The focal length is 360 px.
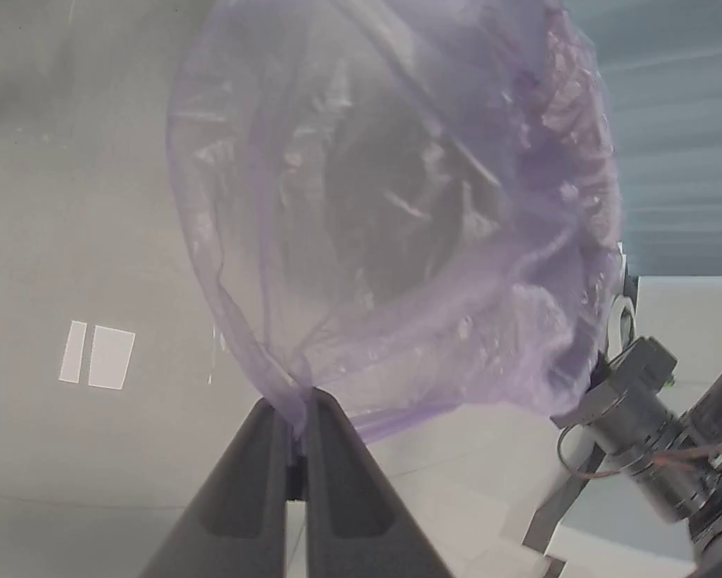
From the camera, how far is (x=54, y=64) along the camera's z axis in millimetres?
164

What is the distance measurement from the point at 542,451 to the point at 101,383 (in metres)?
1.176

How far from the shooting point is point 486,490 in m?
0.768

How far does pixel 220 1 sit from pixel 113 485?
1.424 ft

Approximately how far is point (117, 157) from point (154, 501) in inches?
11.41

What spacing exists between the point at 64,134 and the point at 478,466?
82.6 cm

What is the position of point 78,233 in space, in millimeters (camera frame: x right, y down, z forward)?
(-196, -31, 204)

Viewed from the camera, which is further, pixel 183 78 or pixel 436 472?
pixel 436 472

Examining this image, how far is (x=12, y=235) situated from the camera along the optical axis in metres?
0.170

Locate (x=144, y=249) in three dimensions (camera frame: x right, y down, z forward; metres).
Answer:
(-0.161, -0.025, 0.240)

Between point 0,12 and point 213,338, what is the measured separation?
12.23 inches

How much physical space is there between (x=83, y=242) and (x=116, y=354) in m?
0.088

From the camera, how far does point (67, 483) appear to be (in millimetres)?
214

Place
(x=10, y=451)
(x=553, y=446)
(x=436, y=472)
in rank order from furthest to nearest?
1. (x=553, y=446)
2. (x=436, y=472)
3. (x=10, y=451)

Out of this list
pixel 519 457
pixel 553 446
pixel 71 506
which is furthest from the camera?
pixel 553 446

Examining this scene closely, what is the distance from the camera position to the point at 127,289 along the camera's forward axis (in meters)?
0.235

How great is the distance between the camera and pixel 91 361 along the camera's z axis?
0.222 meters

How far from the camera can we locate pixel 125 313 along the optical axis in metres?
0.236

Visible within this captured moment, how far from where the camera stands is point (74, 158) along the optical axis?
191mm

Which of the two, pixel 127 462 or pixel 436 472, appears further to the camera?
pixel 436 472

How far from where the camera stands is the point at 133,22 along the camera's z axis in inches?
7.68

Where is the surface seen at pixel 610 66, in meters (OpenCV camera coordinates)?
(0.503, -0.388, 0.557)

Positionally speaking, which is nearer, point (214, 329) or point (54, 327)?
point (54, 327)
